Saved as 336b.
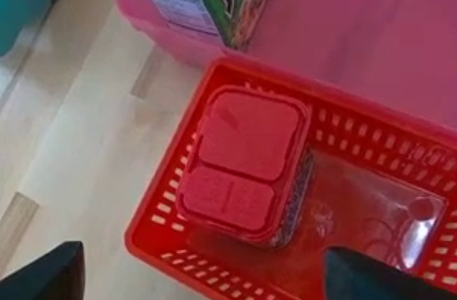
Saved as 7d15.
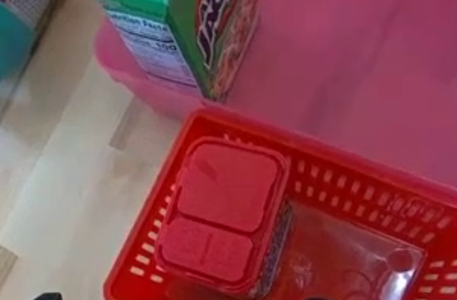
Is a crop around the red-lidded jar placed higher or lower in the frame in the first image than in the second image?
higher

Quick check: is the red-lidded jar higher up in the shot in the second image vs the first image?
no

